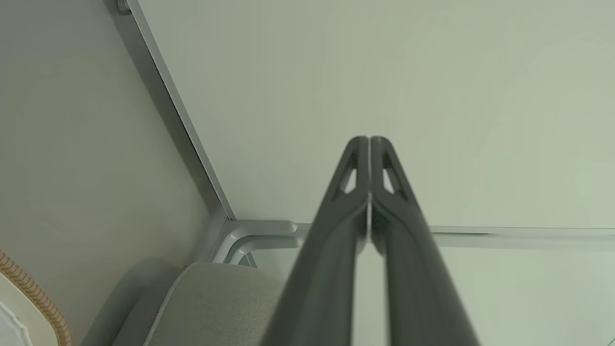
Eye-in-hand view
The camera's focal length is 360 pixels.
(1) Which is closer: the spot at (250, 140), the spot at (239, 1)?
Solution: the spot at (239, 1)
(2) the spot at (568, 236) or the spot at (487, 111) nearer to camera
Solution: the spot at (487, 111)
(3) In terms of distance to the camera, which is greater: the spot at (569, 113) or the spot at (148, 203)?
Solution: the spot at (148, 203)
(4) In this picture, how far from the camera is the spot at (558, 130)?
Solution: around 55.8 centimetres
